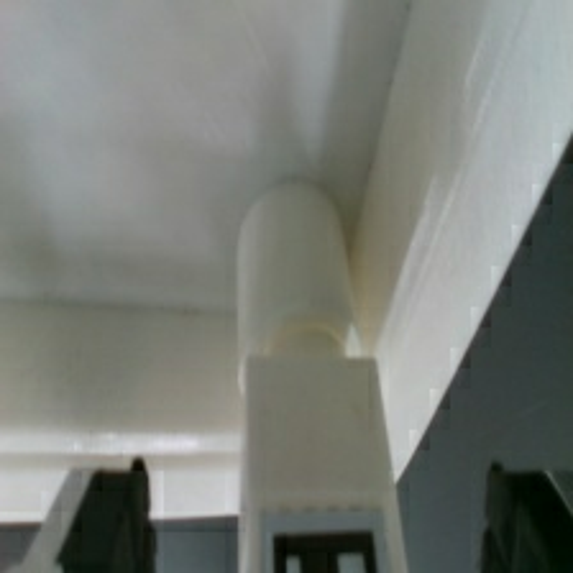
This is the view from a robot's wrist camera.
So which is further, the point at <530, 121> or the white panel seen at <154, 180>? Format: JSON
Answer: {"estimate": "white panel seen at <154, 180>"}
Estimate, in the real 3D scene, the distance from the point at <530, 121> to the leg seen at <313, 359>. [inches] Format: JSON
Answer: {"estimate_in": 2.1}
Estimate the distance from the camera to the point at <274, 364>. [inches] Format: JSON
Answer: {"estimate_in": 3.7}
